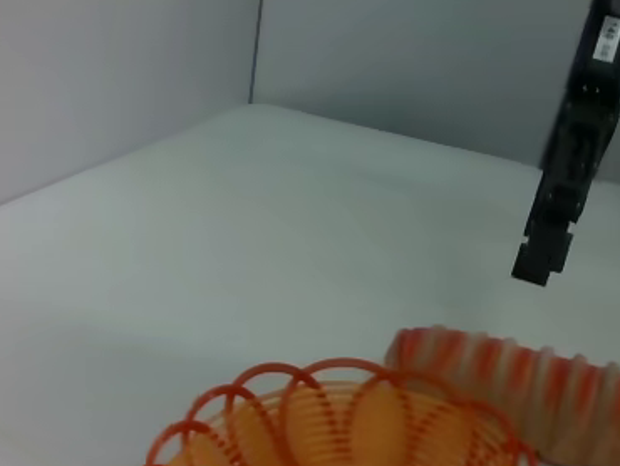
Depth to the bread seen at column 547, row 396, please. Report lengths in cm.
Depth: 43.4cm.
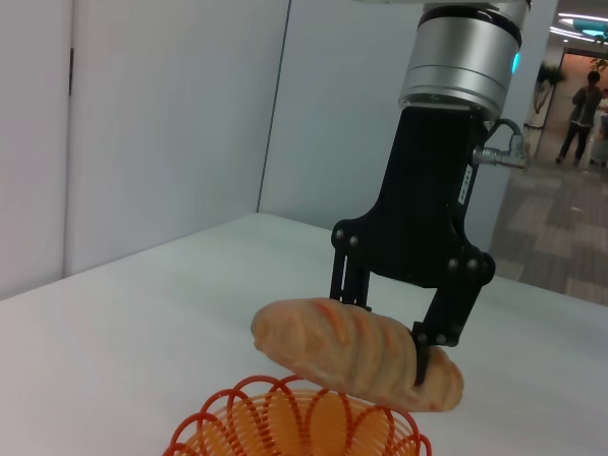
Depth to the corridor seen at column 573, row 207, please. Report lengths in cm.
Depth: 350.2cm.
